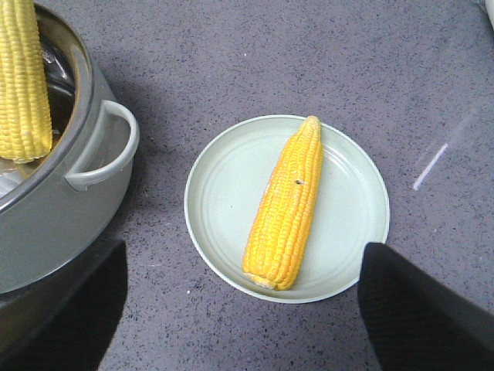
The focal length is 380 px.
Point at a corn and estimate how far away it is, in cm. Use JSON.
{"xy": [273, 255], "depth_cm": 32.1}
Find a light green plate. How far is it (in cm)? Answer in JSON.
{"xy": [230, 173], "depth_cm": 39.9}
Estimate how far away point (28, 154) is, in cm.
32.2
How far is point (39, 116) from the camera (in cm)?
32.1
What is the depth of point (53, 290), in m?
0.09
